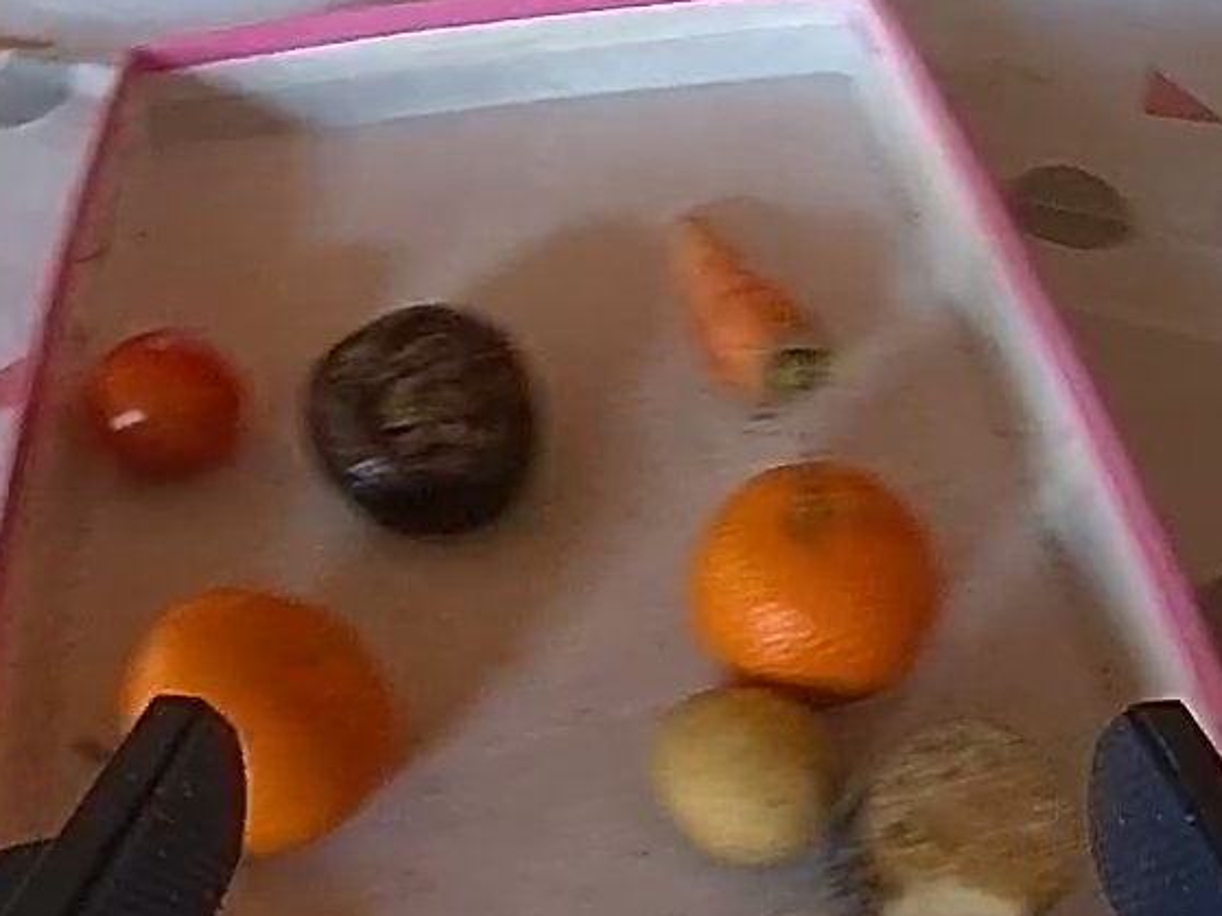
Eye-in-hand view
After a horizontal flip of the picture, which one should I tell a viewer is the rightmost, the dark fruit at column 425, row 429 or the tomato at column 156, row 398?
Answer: the tomato
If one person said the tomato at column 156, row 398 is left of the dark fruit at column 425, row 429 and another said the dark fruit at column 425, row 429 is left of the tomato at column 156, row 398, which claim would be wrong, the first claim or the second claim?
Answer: the second claim
